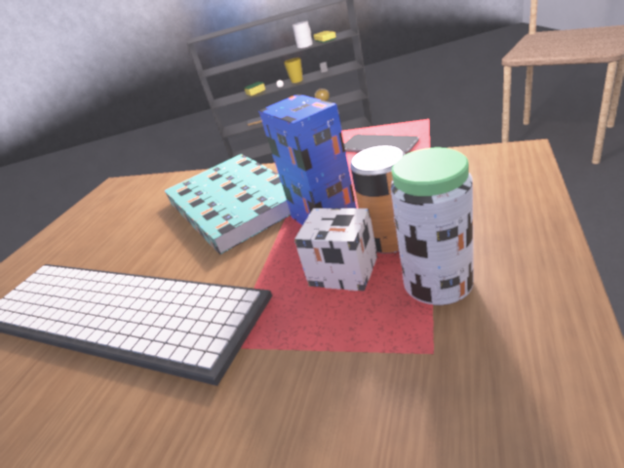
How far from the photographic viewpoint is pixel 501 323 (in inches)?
16.09

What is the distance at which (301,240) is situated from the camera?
18.57 inches

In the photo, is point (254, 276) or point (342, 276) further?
point (254, 276)

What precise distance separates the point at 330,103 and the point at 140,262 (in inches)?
15.06

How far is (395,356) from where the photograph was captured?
40.6 centimetres

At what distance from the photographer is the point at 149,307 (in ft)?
1.731

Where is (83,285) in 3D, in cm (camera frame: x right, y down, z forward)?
(-33.3, 7.5, 60.6)

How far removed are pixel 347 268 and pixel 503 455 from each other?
23.0cm

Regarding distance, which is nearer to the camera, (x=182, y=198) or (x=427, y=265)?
(x=427, y=265)

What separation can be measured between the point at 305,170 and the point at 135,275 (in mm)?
295

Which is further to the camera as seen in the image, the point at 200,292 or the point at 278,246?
the point at 278,246

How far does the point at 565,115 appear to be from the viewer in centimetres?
224.5

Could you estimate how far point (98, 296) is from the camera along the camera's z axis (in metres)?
0.573

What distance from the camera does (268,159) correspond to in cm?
268.3

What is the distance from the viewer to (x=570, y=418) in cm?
32.3

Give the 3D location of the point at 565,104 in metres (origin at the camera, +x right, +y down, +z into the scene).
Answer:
(1.434, -0.729, 2.348)

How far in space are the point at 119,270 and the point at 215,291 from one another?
21.9cm
